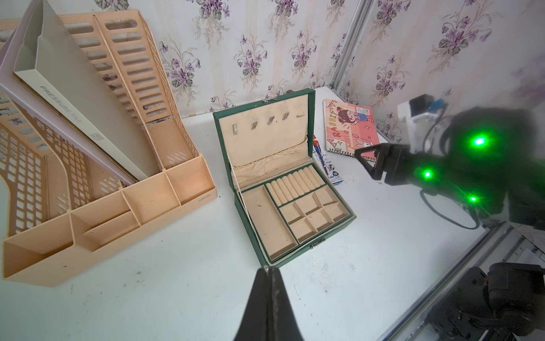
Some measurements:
From the camera's viewpoint, the closer of the surface at [261, 247] and the surface at [262, 74] is the surface at [261, 247].
The depth of the surface at [292, 154] is 495 millimeters.
In this photo, of the surface at [485, 194] and the surface at [381, 287], the more distant one is the surface at [381, 287].
